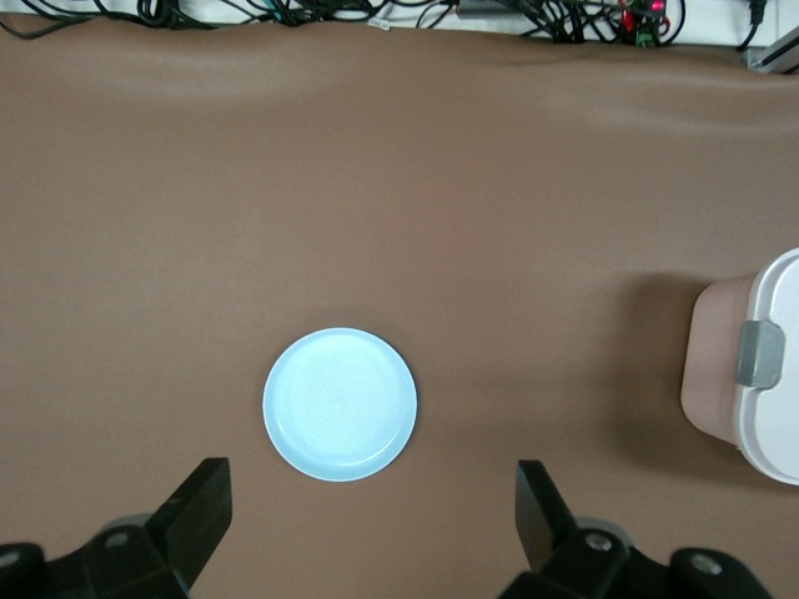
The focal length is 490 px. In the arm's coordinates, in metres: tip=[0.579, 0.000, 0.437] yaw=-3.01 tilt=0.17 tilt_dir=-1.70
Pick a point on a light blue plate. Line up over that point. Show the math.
Light blue plate: pixel (340, 392)
Spot straight below the gripper: (380, 382)
Gap right in the picture ~ -0.051 m
Gap up in the picture ~ -0.011 m
Picture right, in the arm's axes = (cos(yaw), sin(yaw)) = (cos(-3.01), sin(-3.01)) = (-0.991, -0.131)
Picture up, in the arm's axes = (-sin(yaw), cos(yaw)) = (0.131, -0.991)
Move = gap right * picture right + gap up * picture up = -0.051 * (-0.991, -0.131) + (-0.011) * (0.131, -0.991) = (0.049, 0.018) m
Target = tip + move = (0.579, 0.000) + (0.049, 0.018) = (0.628, 0.018) m
Length of the move = sqrt(0.049**2 + 0.018**2) = 0.052 m
Lined up to begin with (within 0.02 m)? 0.052 >= 0.02, so no
